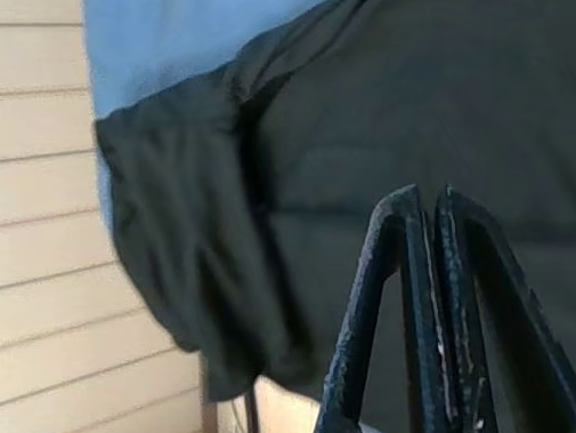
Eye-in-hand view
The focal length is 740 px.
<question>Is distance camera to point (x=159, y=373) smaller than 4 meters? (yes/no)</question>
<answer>Yes</answer>
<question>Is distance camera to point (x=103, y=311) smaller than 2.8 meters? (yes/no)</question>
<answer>Yes</answer>
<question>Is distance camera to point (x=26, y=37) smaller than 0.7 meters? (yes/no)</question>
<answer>No</answer>
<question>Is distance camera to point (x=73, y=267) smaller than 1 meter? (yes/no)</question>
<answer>No</answer>
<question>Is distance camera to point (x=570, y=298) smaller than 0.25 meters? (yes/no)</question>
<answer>No</answer>
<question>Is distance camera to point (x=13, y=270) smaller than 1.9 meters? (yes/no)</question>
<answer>Yes</answer>
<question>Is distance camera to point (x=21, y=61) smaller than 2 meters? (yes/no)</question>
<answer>Yes</answer>
